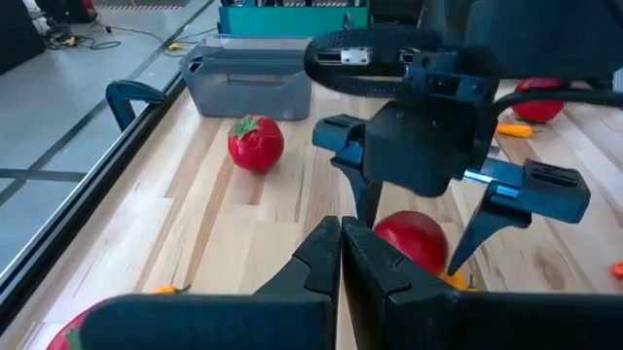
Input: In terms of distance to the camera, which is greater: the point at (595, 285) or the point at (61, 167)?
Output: The point at (61, 167)
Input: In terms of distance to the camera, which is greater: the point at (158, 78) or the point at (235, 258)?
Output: The point at (158, 78)
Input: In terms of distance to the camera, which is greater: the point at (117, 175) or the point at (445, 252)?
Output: The point at (117, 175)
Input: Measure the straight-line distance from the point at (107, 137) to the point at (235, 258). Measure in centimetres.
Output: 209.4 cm
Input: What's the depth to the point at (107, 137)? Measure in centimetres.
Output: 197.3 cm
